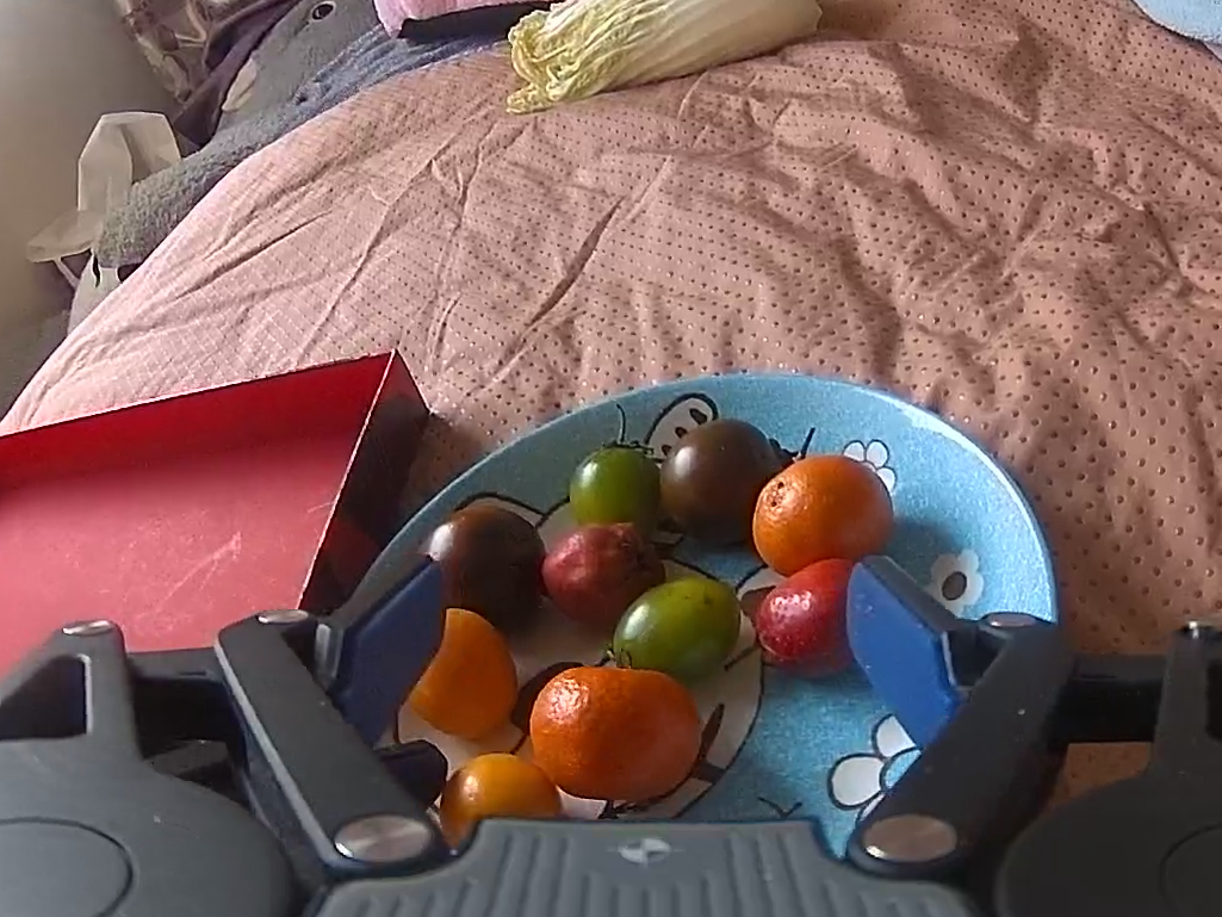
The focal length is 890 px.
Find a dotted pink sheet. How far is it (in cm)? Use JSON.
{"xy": [997, 200], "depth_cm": 34.4}
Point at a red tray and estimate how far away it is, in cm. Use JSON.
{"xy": [169, 519], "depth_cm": 35.4}
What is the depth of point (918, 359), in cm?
29.1
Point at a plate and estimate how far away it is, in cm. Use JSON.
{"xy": [785, 744], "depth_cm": 21.0}
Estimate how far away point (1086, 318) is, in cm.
26.6
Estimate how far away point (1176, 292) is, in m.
0.27
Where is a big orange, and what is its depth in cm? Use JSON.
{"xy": [825, 508], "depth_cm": 22.8}
